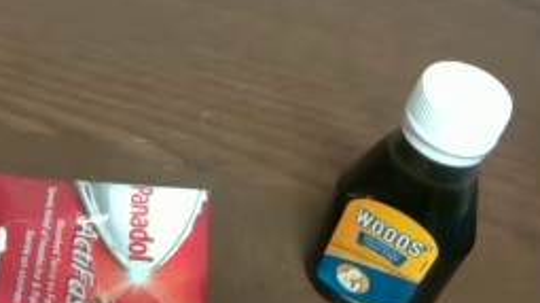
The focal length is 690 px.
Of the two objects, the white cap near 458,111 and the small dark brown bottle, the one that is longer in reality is the small dark brown bottle.
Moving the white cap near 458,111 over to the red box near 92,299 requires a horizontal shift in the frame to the left.
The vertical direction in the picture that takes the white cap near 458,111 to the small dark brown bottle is down.
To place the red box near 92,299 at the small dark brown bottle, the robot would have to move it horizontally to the right in the image.
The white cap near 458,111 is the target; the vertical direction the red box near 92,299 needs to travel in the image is up.
